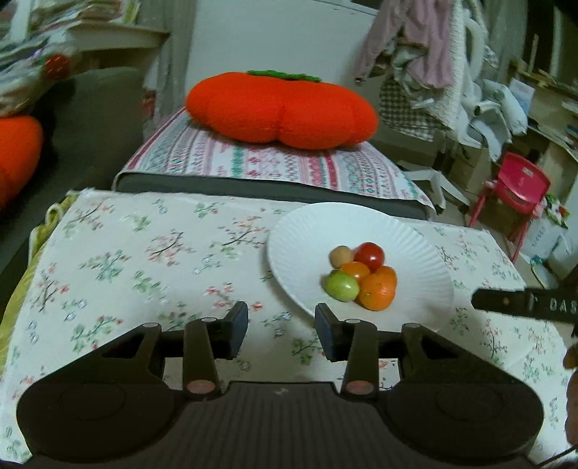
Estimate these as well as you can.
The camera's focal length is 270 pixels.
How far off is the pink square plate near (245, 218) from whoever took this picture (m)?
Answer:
no pink square plate in this image
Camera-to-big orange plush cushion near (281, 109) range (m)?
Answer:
0.36 m
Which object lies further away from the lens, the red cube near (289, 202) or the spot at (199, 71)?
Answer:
no red cube in this image
